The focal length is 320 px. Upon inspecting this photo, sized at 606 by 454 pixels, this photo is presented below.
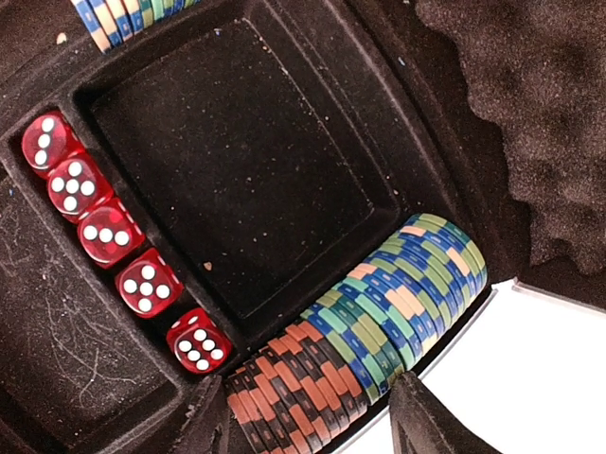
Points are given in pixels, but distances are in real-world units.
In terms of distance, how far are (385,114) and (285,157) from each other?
39mm

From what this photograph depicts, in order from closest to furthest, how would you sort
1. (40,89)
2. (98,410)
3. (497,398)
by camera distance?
(40,89) < (98,410) < (497,398)

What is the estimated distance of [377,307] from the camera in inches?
3.60

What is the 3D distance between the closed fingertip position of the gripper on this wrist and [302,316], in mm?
25

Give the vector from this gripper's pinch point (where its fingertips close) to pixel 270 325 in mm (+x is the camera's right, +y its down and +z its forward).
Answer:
(-13, -19, 10)

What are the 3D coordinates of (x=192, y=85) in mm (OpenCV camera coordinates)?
(-39, -49, 101)

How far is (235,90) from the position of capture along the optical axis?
0.348ft

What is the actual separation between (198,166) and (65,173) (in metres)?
0.045

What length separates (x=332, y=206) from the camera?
0.121 metres

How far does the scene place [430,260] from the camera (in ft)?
0.328

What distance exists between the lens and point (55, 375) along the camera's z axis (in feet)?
0.298

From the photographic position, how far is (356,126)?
0.109 meters

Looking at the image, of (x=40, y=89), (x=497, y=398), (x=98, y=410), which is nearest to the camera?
(x=40, y=89)

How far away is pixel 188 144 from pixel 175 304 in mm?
53

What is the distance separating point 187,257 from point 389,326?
2.67 inches

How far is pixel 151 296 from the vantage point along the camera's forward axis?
3.47 inches

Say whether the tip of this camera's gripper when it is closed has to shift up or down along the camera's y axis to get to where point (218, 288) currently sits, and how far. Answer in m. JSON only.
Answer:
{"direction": "up", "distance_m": 0.030}

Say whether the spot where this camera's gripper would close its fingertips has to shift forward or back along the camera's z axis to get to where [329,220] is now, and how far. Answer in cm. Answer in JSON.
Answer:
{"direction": "forward", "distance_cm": 2.8}

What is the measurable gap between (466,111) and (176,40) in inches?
3.99

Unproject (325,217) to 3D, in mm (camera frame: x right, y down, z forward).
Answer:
(8, -3, 120)

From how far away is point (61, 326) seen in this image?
9.2 centimetres

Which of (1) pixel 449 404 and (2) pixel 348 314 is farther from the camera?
(1) pixel 449 404

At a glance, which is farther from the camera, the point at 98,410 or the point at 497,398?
the point at 497,398

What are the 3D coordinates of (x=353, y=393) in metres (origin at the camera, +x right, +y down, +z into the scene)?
(0.014, 0.049, 0.084)

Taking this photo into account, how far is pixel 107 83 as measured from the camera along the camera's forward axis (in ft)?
0.285

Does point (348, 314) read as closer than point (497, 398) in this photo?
Yes

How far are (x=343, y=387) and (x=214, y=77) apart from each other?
0.109 m
